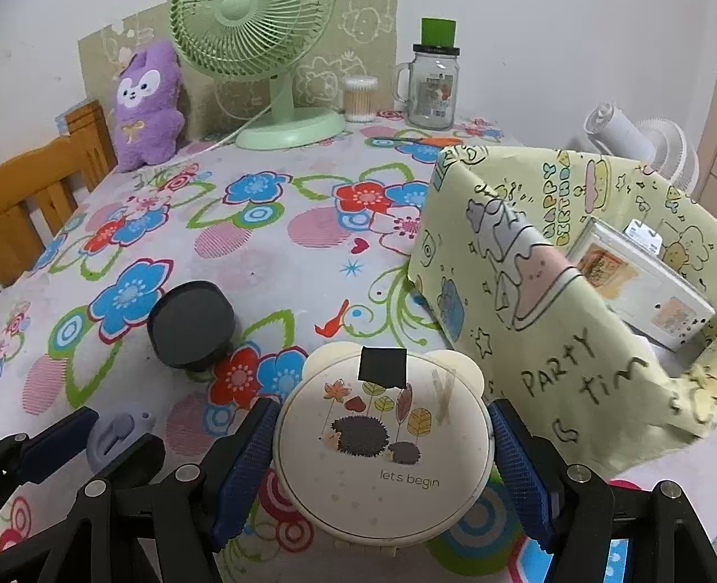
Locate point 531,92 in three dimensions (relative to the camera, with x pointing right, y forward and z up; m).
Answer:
(0.360, 0.581, 0.439)

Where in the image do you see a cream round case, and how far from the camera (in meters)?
(386, 463), 0.095 meters

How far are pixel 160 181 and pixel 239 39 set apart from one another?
21.6 centimetres

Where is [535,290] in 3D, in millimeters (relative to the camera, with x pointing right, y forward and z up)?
(57, 100, 1)

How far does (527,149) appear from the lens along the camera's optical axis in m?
0.165

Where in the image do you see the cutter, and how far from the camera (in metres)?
(108, 438), 0.120 metres

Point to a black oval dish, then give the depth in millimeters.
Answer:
(191, 324), 190 millimeters

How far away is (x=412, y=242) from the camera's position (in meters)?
0.265

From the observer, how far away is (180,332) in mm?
185

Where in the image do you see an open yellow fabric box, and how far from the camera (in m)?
(554, 335), 0.094 m

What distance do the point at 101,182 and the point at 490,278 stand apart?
69.5 centimetres

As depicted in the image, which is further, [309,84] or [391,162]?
[309,84]

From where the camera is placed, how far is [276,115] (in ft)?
1.515

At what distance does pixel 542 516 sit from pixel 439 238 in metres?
0.135

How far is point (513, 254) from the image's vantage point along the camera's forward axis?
0.108 meters

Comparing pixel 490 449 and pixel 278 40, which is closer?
pixel 490 449

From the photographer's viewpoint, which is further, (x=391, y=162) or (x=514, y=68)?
(x=514, y=68)

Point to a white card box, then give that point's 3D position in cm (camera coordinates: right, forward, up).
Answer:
(643, 279), at (16.3, 14.8, 1.0)

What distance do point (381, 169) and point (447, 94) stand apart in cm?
21.1

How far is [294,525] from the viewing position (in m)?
0.122

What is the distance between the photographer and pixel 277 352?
0.629ft

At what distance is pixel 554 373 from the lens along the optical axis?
9.6 centimetres
